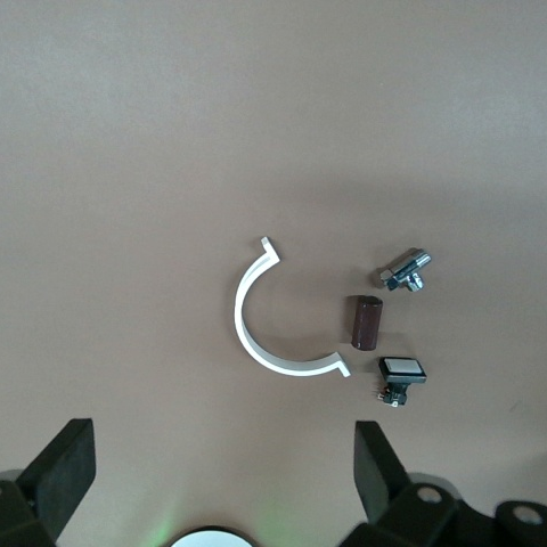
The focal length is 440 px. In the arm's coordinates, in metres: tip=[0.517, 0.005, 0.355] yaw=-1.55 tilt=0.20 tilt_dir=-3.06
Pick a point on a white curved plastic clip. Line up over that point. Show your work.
White curved plastic clip: pixel (323, 365)
Going straight down, the gripper lands at: (238, 243)
Error right in the picture ~ 0.100 m
Error up in the picture ~ -0.152 m
Picture right, in the arm's axes = (cos(yaw), sin(yaw)) = (cos(-1.55), sin(-1.55)) = (0.021, -1.000)
Picture up, in the arm's axes = (-sin(yaw), cos(yaw)) = (1.000, 0.021)
Move = error right * picture right + error up * picture up = 0.100 * (0.021, -1.000) + (-0.152) * (1.000, 0.021) = (-0.150, -0.103) m
Goal = tip + move = (0.517, 0.005) + (-0.150, -0.103) = (0.367, -0.098) m
Length of the move = sqrt((-0.150)**2 + (-0.103)**2) = 0.182 m
Lined up before moving (within 0.02 m)? 0.182 >= 0.02, so no
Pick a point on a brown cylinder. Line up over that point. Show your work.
Brown cylinder: pixel (368, 310)
Going straight down, the gripper lands at: (238, 243)
Error right in the picture ~ 0.149 m
Error up in the picture ~ -0.078 m
Picture right, in the arm's axes = (cos(yaw), sin(yaw)) = (cos(-1.55), sin(-1.55)) = (0.021, -1.000)
Picture up, in the arm's axes = (-sin(yaw), cos(yaw)) = (1.000, 0.021)
Move = error right * picture right + error up * picture up = 0.149 * (0.021, -1.000) + (-0.078) * (1.000, 0.021) = (-0.075, -0.151) m
Goal = tip + move = (0.517, 0.005) + (-0.075, -0.151) = (0.442, -0.146) m
Length of the move = sqrt((-0.075)**2 + (-0.151)**2) = 0.169 m
Lined up before moving (within 0.02 m)? 0.169 >= 0.02, so no
